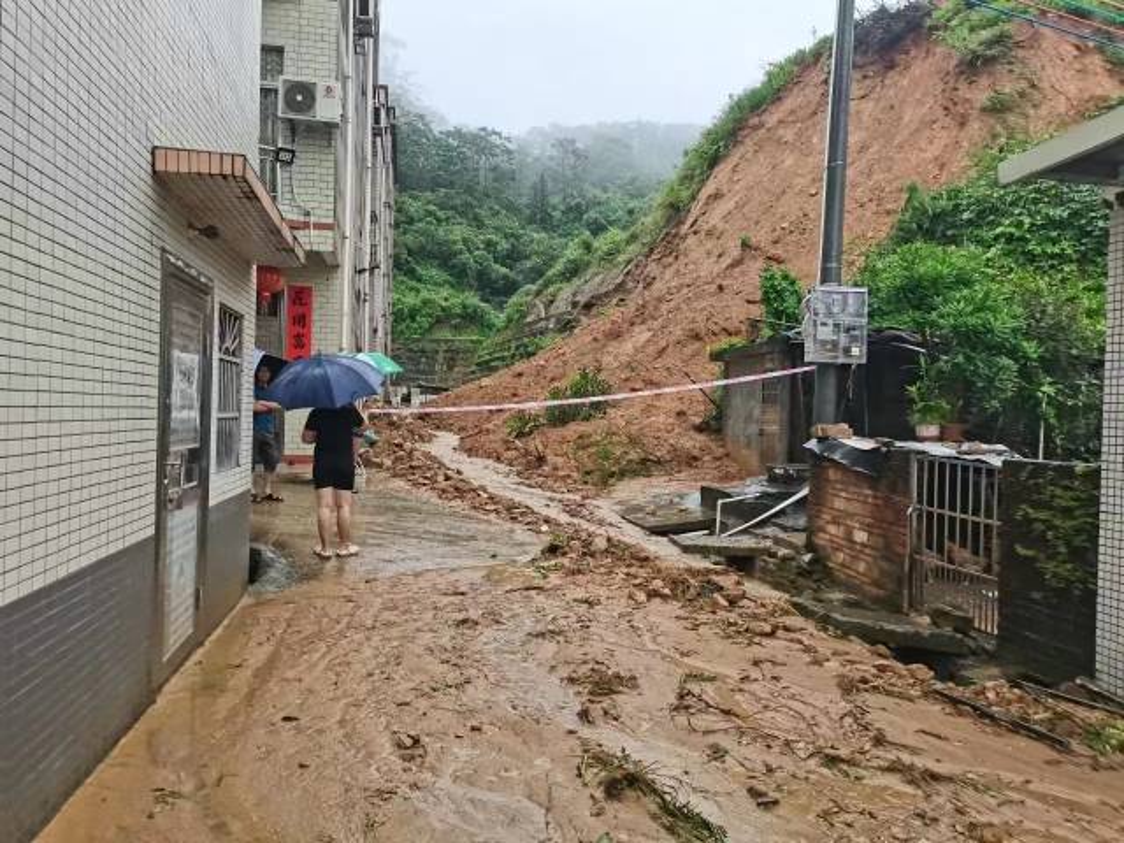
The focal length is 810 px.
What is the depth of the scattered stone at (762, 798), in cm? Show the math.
Opposite edges: (746, 787), (778, 805)
Actual size ≈ 15.5 cm
Size in the image = √((778 - 746)² + (805 - 787)²) = 37 px
Distance = focal length · actual size / size in the image = 810 · 15.5 / 37 = 339.3 cm
